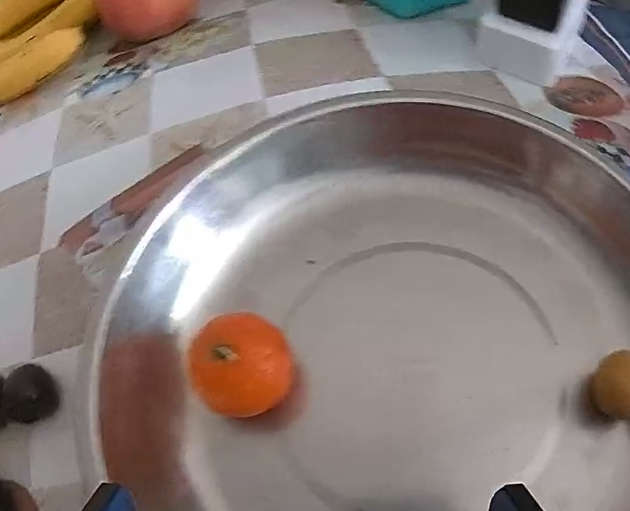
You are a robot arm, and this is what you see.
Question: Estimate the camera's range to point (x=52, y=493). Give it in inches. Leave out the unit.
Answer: 6.5

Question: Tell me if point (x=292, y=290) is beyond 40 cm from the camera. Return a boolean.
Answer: false

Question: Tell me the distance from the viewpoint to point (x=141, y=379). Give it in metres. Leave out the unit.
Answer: 0.170

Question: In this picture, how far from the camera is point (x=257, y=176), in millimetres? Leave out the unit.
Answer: 208

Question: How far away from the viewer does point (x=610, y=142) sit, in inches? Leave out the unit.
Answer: 8.8

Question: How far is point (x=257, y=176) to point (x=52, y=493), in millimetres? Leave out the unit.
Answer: 159

